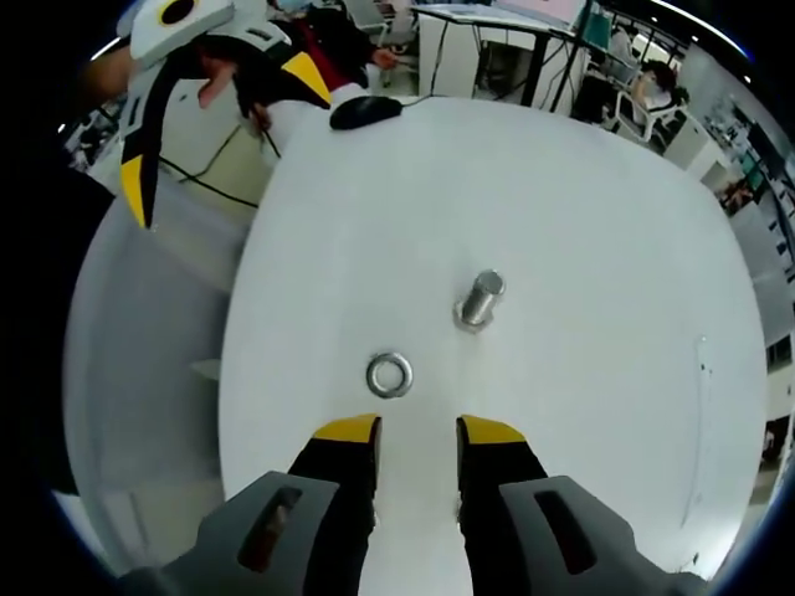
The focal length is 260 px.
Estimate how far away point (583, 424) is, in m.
0.174
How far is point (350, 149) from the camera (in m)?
0.292
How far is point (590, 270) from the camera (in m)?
0.225
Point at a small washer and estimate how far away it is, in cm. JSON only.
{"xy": [381, 359], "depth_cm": 20.0}
